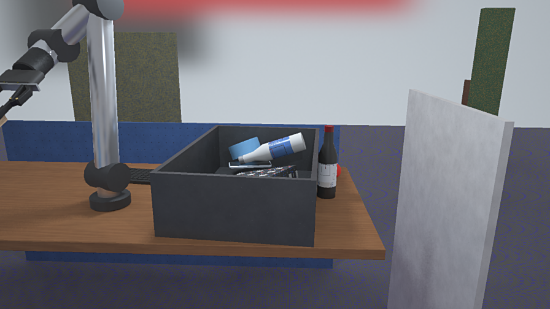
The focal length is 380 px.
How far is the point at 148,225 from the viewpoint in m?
1.03

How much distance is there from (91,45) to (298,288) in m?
1.40

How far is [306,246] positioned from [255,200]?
6.61 inches

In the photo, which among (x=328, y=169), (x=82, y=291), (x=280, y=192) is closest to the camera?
(x=280, y=192)

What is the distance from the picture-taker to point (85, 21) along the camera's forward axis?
3.348 feet

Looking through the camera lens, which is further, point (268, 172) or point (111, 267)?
point (111, 267)

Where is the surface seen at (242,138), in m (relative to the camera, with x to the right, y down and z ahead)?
(-0.127, -0.063, 1.487)

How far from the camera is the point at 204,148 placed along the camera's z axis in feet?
4.32

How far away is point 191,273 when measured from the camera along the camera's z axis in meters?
1.98

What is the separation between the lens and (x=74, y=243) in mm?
945

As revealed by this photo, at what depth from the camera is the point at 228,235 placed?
0.94 metres

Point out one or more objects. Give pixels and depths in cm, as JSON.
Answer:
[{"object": "bottle", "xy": [327, 166], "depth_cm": 119.1}, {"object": "phone", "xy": [250, 164], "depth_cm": 134.2}]

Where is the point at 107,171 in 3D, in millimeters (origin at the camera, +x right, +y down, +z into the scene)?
(-472, 48, 1086)

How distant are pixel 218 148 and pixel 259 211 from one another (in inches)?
24.59

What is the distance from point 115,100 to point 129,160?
34.69 inches

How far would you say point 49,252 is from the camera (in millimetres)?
2073

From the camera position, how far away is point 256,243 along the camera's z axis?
0.94m

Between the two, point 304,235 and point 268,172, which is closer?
point 304,235
